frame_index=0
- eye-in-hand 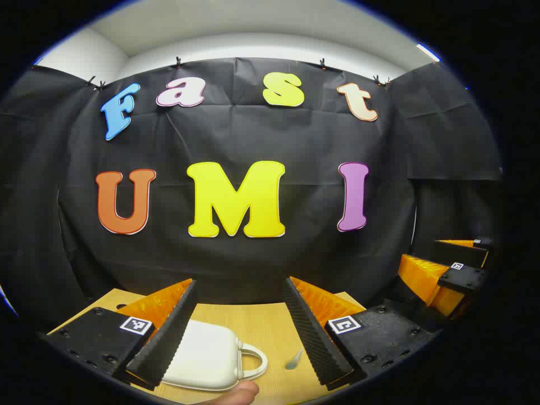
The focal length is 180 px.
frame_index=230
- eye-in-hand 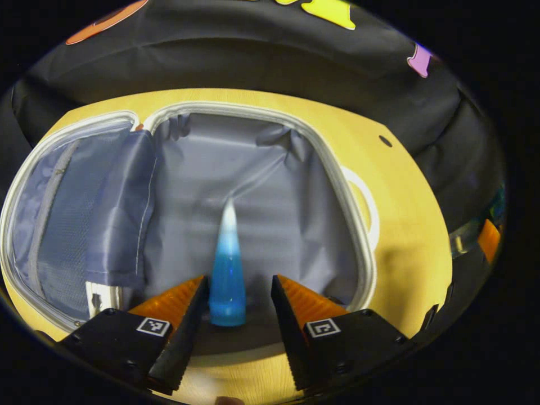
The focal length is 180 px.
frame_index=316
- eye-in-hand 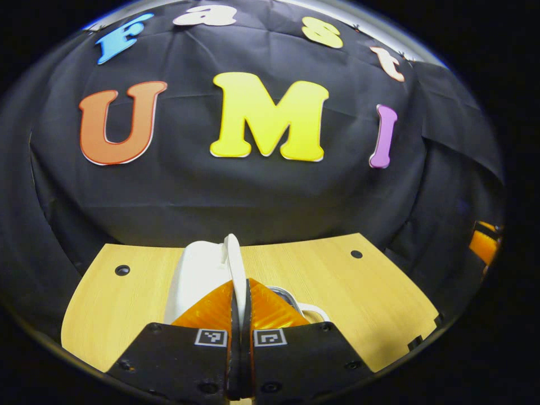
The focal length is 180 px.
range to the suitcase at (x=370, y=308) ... 0.360 m
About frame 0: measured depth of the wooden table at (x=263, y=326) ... 0.448 m
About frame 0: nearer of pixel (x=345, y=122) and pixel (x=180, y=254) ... pixel (x=180, y=254)
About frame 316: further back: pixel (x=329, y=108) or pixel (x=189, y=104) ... pixel (x=329, y=108)
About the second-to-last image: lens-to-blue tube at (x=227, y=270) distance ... 0.130 m
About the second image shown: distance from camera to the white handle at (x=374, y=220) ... 0.238 m
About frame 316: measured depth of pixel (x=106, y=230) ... 0.411 m
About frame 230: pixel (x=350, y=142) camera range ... 0.332 m
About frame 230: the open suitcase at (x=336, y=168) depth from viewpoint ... 0.172 m
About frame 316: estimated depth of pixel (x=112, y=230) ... 0.420 m
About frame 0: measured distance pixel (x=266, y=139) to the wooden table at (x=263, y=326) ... 0.718 m
